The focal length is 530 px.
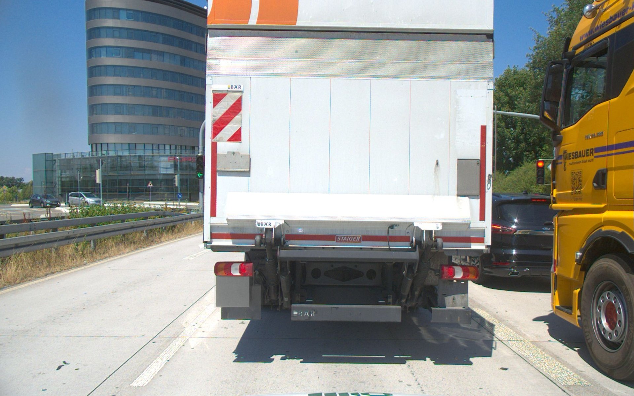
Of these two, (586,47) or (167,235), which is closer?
(586,47)

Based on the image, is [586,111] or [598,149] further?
[586,111]

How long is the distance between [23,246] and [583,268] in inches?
377

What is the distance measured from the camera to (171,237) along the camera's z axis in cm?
1845

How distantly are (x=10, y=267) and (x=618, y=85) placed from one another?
31.7 feet

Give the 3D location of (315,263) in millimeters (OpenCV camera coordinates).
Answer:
(-68, 615, 5020)

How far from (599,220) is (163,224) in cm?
1587

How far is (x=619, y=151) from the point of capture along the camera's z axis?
4.76 m

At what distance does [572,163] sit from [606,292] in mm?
1365

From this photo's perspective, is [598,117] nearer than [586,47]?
Yes

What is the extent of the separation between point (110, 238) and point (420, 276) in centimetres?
1228

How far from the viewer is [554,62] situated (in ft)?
18.5

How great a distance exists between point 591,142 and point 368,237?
2.48 m

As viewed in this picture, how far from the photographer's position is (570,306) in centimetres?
570

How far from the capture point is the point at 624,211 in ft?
15.5

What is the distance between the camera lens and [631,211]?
461 cm

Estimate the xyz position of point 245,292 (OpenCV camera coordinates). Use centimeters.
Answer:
(-71, 86, 494)

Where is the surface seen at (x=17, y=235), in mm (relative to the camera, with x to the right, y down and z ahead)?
(-6511, 824, 11413)

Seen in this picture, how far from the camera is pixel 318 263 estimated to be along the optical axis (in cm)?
508

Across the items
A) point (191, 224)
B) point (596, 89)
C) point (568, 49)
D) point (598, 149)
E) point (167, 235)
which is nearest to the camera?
point (598, 149)

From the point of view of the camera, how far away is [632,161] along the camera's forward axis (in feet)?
15.0

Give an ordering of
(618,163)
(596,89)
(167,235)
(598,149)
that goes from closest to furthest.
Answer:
(618,163) → (598,149) → (596,89) → (167,235)

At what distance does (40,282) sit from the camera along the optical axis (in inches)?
362
